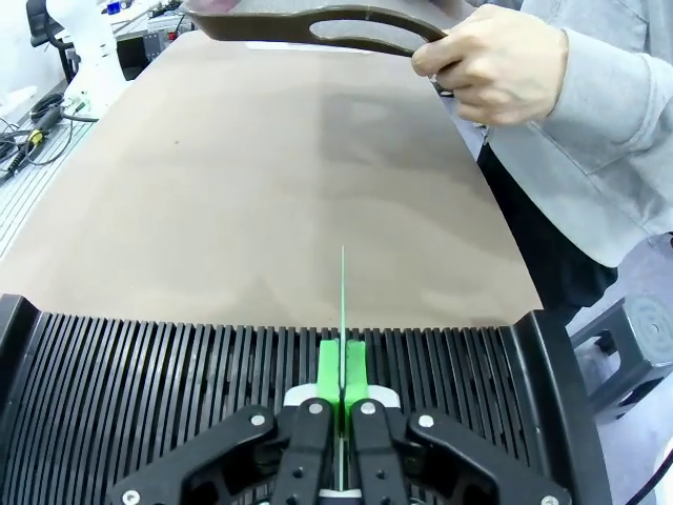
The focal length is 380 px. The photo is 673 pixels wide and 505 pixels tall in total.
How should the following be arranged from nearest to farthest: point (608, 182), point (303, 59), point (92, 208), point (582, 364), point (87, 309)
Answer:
point (87, 309) < point (608, 182) < point (92, 208) < point (303, 59) < point (582, 364)

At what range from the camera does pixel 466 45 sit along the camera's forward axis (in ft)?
0.706

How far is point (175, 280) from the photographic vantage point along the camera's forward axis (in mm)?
326

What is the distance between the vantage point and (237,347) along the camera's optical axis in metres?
0.268

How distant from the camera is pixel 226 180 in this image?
0.424 m

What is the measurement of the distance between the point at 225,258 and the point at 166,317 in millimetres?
80

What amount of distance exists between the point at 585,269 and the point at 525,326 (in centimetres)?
23.3

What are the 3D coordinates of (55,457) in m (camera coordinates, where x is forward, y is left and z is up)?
(0.191, 0.204, -0.143)

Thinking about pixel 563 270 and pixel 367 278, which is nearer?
pixel 367 278

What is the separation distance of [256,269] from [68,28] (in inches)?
33.69

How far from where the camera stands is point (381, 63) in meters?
0.710

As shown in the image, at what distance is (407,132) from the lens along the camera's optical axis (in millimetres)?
521

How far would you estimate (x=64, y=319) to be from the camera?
0.881ft

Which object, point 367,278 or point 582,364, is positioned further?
point 582,364

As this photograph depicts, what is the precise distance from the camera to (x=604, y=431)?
1.031 m

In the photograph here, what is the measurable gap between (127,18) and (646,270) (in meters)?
3.016

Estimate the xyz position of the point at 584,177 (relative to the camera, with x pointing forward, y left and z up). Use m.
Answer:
(0.355, -0.277, 0.093)

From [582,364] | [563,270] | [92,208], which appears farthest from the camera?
[582,364]

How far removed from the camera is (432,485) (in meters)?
0.093

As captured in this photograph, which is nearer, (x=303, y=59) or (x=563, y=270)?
(x=563, y=270)

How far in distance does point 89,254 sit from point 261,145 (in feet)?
0.838

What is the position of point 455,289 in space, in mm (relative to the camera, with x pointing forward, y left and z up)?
(335, -109, -28)

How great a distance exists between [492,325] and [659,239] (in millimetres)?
2309
